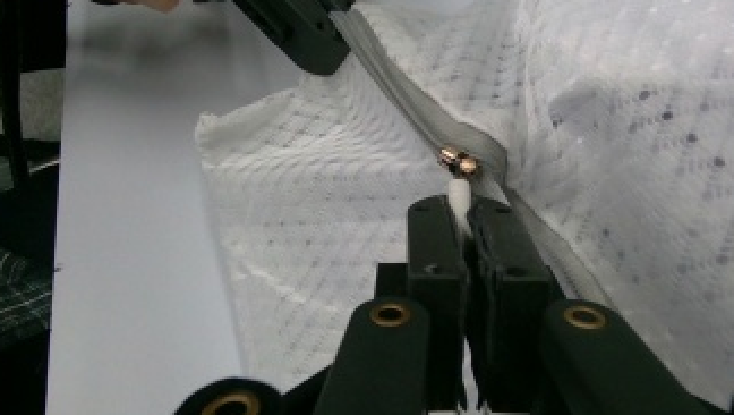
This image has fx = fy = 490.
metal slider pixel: <456, 162>
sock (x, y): sock not visible
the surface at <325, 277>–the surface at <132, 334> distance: 73 mm
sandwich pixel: not visible
